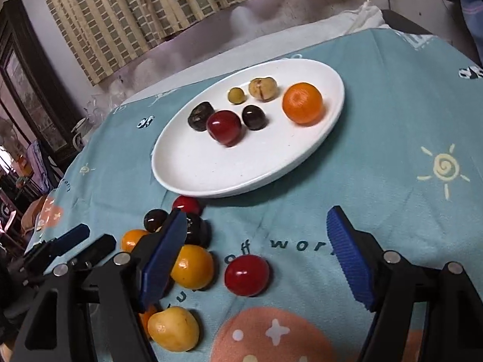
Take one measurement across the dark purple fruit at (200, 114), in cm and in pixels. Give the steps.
Actual span ≈ 4.6 cm
Endpoints: (194, 129), (207, 101)
Apparent span = sqrt((207 - 194)^2 + (129 - 101)^2) = 31 px
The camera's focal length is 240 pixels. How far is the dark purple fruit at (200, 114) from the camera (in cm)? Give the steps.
Distance = focal length * actual span / apparent span = 240 * 4.6 / 31 = 35.6 cm
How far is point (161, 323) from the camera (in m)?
0.125
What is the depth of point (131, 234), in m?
0.205
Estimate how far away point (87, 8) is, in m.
0.846
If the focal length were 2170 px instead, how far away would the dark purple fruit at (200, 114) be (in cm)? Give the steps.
Distance = focal length * actual span / apparent span = 2170 * 4.6 / 31 = 322.0 cm
